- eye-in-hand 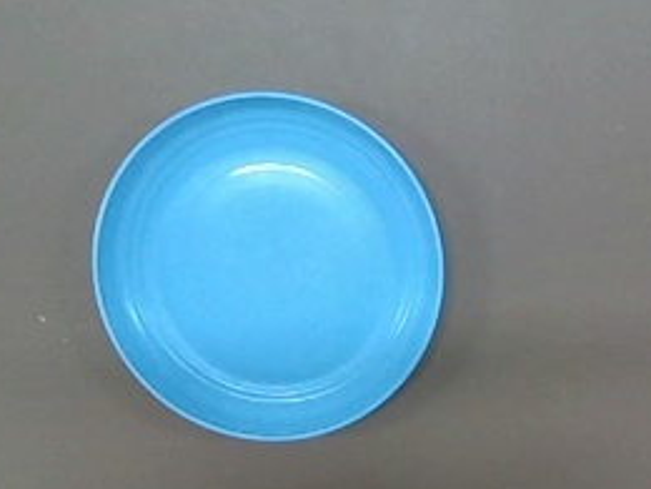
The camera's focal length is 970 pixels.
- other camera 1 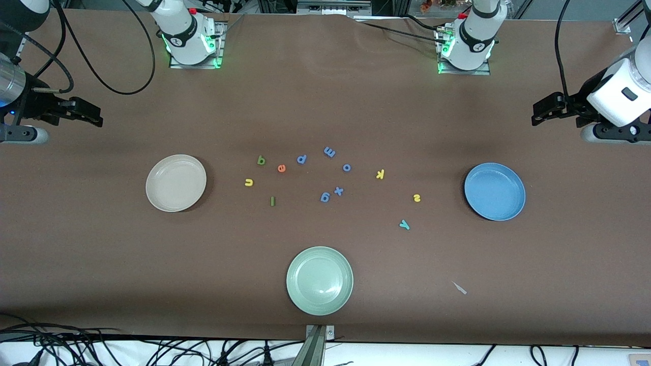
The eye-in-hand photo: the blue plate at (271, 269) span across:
0.198 m
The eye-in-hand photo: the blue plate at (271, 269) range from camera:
0.564 m
